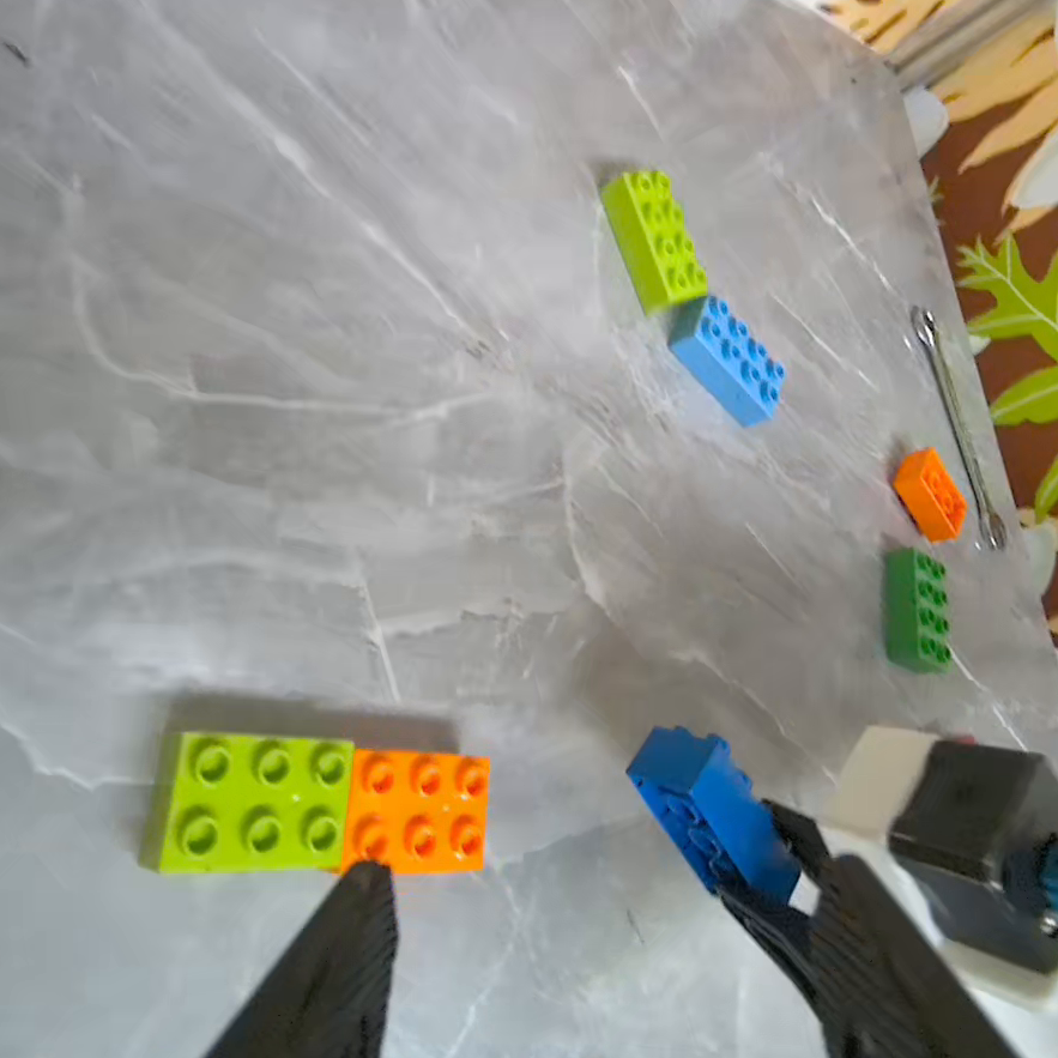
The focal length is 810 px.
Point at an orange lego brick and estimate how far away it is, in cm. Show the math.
Position in the image: (422, 796)
Edges: (350, 809), (487, 817)
Size in pixels = sqrt((487 - 350)^2 + (817 - 809)^2) = 137 px
Actual size ≈ 4.4 cm
Depth = focal length * actual size / size in pixels = 810 * 4.4 / 137 = 26.0 cm
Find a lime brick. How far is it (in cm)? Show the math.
Position in the image: (246, 796)
Edges: (156, 801), (347, 811)
Size in pixels = sqrt((347 - 156)^2 + (811 - 801)^2) = 191 px
Actual size ≈ 5.0 cm
Depth = focal length * actual size / size in pixels = 810 * 5.0 / 191 = 21.2 cm
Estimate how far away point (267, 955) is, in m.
0.229
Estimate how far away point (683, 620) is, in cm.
37.3
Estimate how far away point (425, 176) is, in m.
0.338
